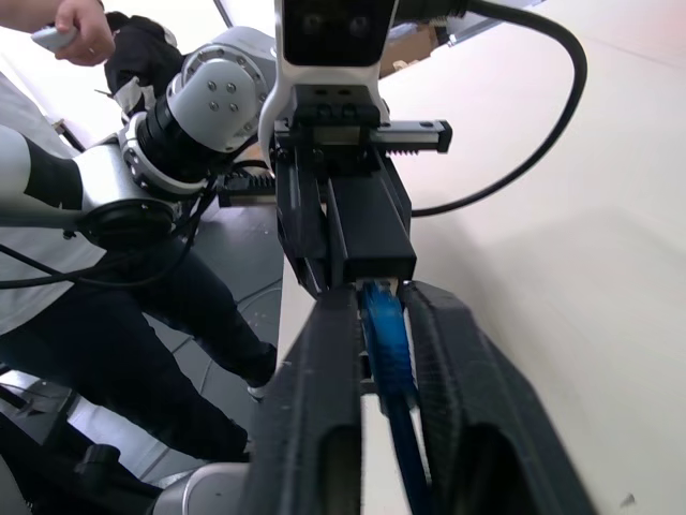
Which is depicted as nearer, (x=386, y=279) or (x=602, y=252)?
(x=386, y=279)

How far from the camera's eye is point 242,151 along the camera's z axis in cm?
28.8

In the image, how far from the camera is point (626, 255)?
9.99 inches

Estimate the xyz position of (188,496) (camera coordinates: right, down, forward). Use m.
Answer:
(-0.126, 0.202, 0.354)

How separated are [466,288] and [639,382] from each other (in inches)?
4.36

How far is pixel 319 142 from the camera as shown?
0.519 feet

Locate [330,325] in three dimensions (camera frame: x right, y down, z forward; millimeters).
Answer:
(-1, 12, 76)

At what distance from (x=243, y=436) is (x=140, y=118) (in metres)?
0.811

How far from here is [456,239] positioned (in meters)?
0.323

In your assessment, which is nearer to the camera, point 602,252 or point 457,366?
point 457,366

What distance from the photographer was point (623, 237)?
26.3 cm

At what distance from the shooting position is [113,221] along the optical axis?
0.281m

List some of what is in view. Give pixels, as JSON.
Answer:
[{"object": "blue ethernet cable", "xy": [388, 354]}]

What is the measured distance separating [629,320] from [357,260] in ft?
0.633

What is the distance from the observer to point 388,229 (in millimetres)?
123

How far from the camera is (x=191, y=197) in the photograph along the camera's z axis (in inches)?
12.00

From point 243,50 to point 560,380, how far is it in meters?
0.245

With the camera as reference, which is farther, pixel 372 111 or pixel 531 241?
pixel 531 241
